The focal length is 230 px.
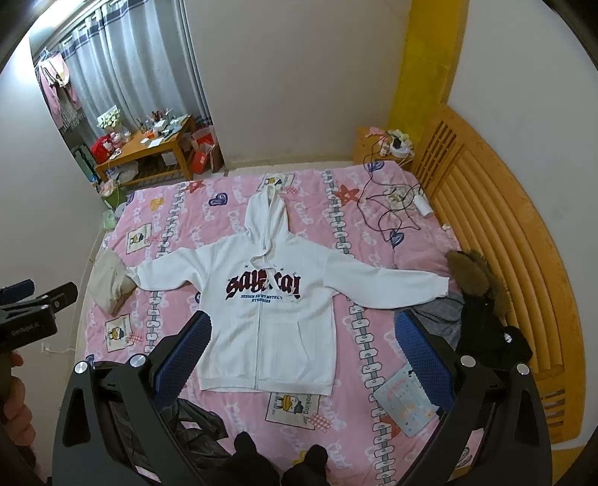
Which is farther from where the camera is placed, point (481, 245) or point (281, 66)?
point (281, 66)

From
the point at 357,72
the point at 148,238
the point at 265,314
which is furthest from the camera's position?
the point at 357,72

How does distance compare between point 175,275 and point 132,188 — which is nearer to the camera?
point 175,275

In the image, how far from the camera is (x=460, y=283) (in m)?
0.731

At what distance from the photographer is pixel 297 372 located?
2.570ft

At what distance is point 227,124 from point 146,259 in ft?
4.213

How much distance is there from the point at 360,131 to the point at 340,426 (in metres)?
1.915

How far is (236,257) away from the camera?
1069 mm

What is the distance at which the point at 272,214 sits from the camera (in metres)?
1.192

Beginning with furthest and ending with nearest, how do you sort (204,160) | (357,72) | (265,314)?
(204,160) > (357,72) > (265,314)

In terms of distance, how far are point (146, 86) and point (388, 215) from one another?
97.87 inches

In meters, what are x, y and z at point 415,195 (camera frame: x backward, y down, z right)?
(-1.250, -0.289, 0.698)

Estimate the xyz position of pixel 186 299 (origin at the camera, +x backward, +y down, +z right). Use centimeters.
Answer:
(-96.1, 25.8, -52.1)

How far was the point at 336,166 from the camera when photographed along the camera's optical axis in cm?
205.5

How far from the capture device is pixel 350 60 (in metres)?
1.310

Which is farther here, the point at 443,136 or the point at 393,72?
the point at 393,72

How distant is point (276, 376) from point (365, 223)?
0.854 metres

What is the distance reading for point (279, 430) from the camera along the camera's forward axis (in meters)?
0.664

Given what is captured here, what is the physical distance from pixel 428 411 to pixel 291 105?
2.109 m

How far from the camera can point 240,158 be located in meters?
2.035

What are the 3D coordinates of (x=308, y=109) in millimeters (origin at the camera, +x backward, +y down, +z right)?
(-1676, -1091, 80)

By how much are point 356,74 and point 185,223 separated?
163.0 centimetres

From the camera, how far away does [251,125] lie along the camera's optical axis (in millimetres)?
1757
